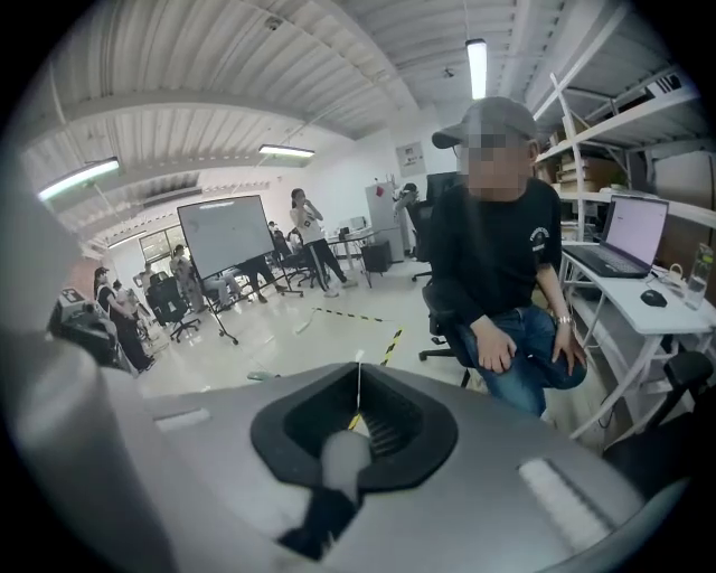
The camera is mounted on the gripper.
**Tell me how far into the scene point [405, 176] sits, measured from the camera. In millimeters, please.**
approximately 2774 mm

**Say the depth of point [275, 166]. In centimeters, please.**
approximately 333.3 cm

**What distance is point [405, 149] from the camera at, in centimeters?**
approximately 256.2 cm

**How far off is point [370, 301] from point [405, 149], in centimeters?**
approximately 280.8 cm

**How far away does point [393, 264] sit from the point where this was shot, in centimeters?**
approximately 319.8 cm

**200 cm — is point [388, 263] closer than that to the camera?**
no

